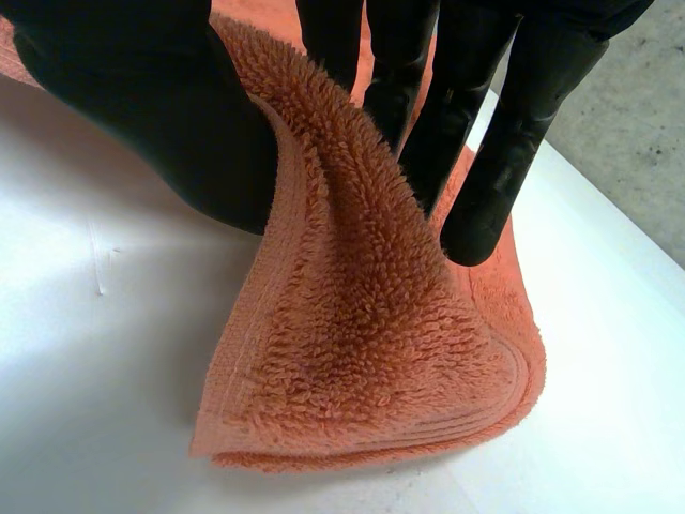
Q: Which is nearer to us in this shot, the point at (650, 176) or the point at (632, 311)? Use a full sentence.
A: Weighing the point at (650, 176) against the point at (632, 311) for camera distance, the nearer is the point at (632, 311).
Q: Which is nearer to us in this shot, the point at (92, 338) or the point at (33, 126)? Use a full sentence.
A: Weighing the point at (92, 338) against the point at (33, 126) for camera distance, the nearer is the point at (92, 338).
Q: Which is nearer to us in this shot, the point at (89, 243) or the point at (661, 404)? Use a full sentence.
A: Weighing the point at (89, 243) against the point at (661, 404) for camera distance, the nearer is the point at (89, 243).
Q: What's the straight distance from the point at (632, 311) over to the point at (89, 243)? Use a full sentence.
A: The direct distance between the point at (632, 311) and the point at (89, 243) works out to 451 mm.
